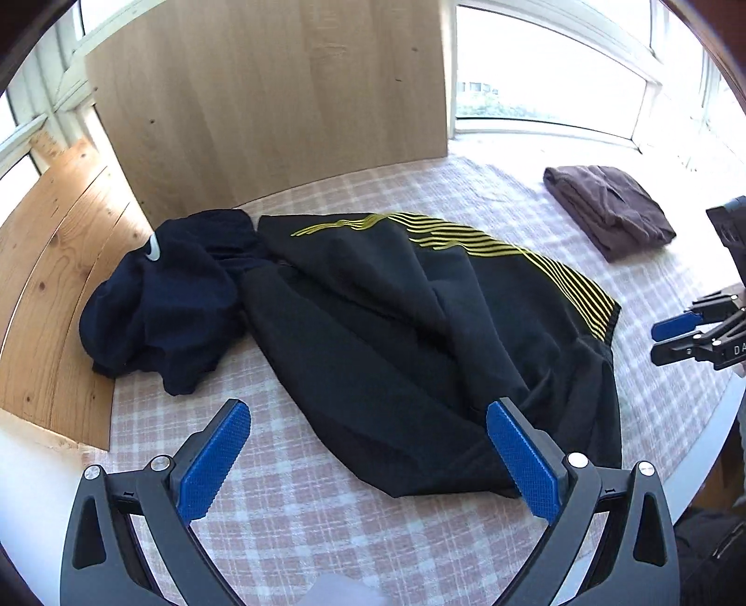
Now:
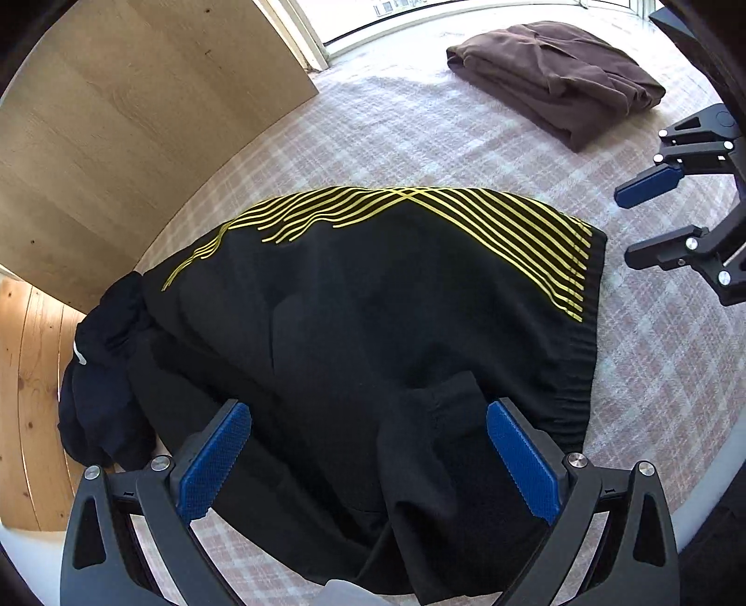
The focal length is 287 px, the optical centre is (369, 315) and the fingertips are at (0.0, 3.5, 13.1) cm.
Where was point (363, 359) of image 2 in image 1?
[495, 329]
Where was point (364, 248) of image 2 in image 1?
[492, 271]
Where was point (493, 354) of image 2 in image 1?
[563, 347]
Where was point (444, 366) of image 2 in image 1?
[537, 346]
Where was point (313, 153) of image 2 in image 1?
[448, 199]
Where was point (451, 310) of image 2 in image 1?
[541, 320]
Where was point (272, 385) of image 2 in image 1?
[435, 325]
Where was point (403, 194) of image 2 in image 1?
[519, 249]
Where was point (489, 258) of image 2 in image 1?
[564, 299]
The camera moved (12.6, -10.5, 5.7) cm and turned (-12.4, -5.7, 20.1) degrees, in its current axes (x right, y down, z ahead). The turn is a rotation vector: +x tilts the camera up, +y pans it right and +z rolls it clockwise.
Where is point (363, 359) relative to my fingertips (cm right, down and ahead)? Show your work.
Match in image 1: (495, 329)
Lens distortion: too large to triangulate
Depth ≈ 15.9 cm
Right of the camera = (x - centre x) · depth / focal length = (363 - 369) · 15.9 / 287 = -0.3 cm
Down from the camera = (y - centre y) · depth / focal length = (359 - 315) · 15.9 / 287 = 2.4 cm
Offset = (right, down, depth) - fingertips = (-0.3, 2.4, 15.9) - (0.0, 3.5, 13.1) = (-0.3, -1.1, 2.8) cm
Would closing now pinch that exact spot? no
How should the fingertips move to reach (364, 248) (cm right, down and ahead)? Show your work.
Match in image 1: (492, 271)
Lens distortion: too large to triangulate
Depth ≈ 18.9 cm
Right of the camera = (x - centre x) · depth / focal length = (364 - 369) · 18.9 / 287 = -0.3 cm
Down from the camera = (y - centre y) · depth / focal length = (248 - 315) · 18.9 / 287 = -4.4 cm
Offset = (right, down, depth) - fingertips = (-0.3, -4.4, 18.9) - (0.0, 3.5, 13.1) = (-0.3, -7.9, 5.8) cm
Would closing now pinch that exact spot? no
